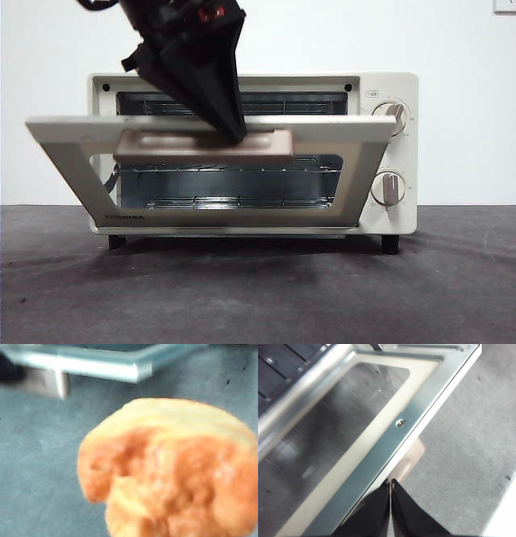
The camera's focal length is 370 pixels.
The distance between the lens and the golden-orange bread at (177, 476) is 0.080 metres.
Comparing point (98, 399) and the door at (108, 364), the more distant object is point (98, 399).
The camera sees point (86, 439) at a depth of 0.092 metres.
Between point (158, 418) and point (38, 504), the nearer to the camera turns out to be point (158, 418).
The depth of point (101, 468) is 0.087 metres.
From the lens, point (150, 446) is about 0.085 metres away.
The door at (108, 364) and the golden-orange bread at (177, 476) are 0.213 metres apart.
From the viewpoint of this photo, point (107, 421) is 0.096 metres away.
